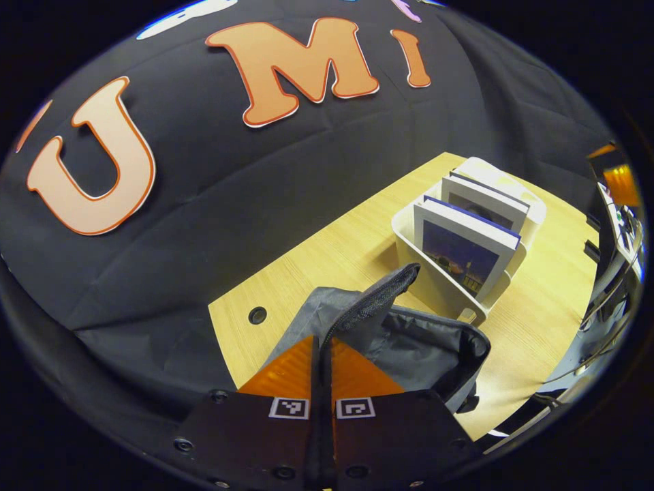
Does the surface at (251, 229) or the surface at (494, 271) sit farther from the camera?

The surface at (251, 229).

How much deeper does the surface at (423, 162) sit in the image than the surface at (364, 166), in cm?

18.1 cm.

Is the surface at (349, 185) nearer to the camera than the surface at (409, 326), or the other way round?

The surface at (409, 326).

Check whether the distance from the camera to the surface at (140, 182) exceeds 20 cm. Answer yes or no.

Yes.

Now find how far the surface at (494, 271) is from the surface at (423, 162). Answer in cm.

71.6 cm.

